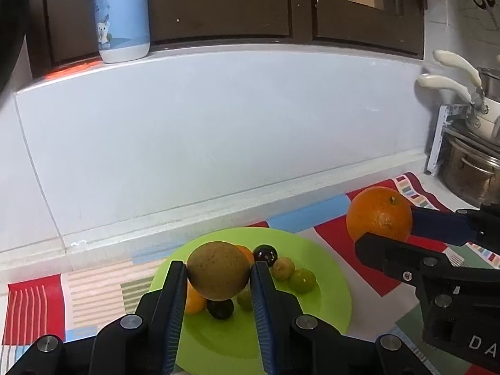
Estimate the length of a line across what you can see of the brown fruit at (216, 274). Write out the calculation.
True size: about 2.6 cm
Opposite edges: (212, 300), (222, 241)
Size in the image = sqrt((222 - 212)^2 + (300 - 241)^2) = 60 px
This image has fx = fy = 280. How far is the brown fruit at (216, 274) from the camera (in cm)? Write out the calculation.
Distance from the camera = focal length * true size / size in the image = 280 * 2.6 / 60 = 12.1 cm
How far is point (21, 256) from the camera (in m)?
0.305
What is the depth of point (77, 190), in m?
0.300
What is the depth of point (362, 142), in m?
0.428
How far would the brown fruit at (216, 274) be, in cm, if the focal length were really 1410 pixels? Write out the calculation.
Distance from the camera = focal length * true size / size in the image = 1410 * 2.6 / 60 = 61.1 cm
